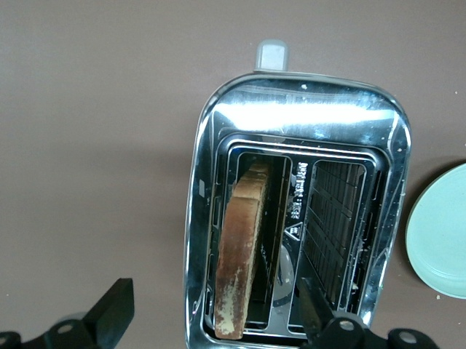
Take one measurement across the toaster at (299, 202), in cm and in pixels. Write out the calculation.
Actual size ≈ 15.1 cm
Endpoints: (189, 188), (399, 215)
Size in pixels = sqrt((399 - 189)^2 + (215 - 188)^2) = 212 px
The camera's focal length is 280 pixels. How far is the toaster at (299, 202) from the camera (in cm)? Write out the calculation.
Distance = focal length * actual size / size in pixels = 280 * 15.1 / 212 = 19.9 cm
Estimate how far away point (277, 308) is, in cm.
21.8
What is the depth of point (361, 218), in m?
0.203
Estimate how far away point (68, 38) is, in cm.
34.7
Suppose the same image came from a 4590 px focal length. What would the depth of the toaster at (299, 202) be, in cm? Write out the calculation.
Distance = focal length * actual size / size in pixels = 4590 * 15.1 / 212 = 326.9 cm
